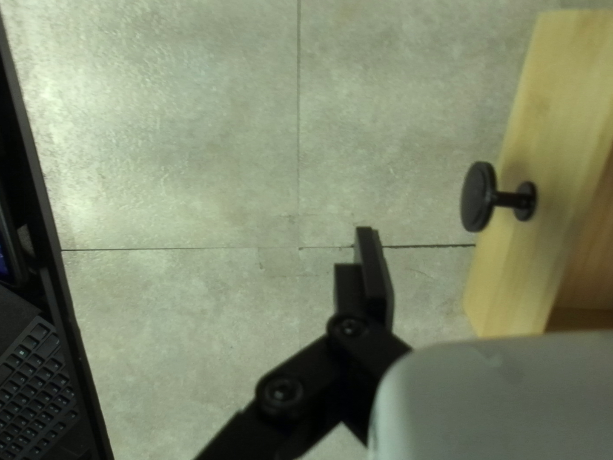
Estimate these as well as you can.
Which is nearer to us in this shot, pixel (436,238) or pixel (579,418)?
Options: pixel (436,238) | pixel (579,418)
-> pixel (579,418)
What is the distance between the camera and pixel (53,396)?
Options: 0.847 meters | 0.593 meters
-> 0.593 meters
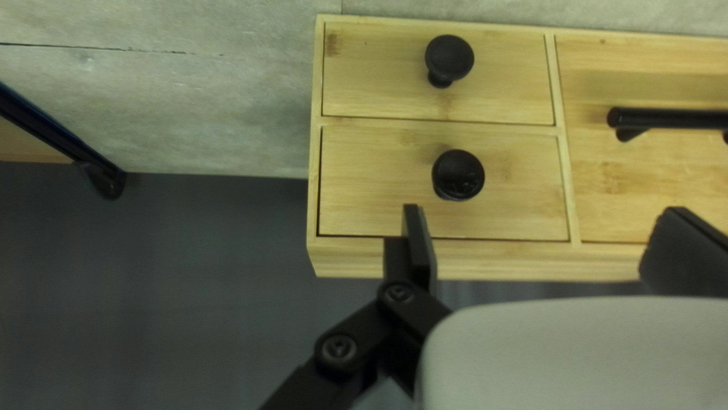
Which is nearer to us in this shot, pixel (518,35) or the black bar handle near (687,119)?
Options: pixel (518,35) | the black bar handle near (687,119)
-> the black bar handle near (687,119)
What is the distance between the camera and the wider drawer near (644,175)?
Options: 0.264 meters | 0.164 meters
-> 0.264 meters
